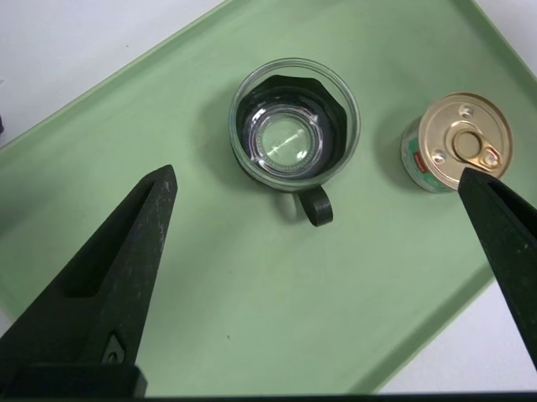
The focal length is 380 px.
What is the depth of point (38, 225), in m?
0.243
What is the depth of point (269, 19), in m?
0.280
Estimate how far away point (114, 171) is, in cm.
25.3
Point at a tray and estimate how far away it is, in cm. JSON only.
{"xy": [297, 306], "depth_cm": 25.6}
